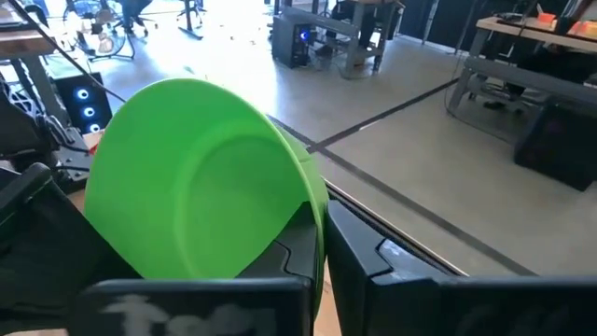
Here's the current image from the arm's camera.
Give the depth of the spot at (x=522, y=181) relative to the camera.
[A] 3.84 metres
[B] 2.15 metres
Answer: B
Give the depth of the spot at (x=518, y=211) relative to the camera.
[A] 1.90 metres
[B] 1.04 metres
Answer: A
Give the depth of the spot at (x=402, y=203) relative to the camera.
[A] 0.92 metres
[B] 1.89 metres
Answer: B
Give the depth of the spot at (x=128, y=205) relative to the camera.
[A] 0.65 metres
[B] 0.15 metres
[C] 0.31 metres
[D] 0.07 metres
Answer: B
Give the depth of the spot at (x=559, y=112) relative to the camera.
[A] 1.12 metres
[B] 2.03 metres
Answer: B
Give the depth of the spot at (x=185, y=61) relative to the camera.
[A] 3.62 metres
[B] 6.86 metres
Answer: A
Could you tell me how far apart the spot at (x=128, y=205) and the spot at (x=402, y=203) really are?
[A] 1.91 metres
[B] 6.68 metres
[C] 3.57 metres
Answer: A
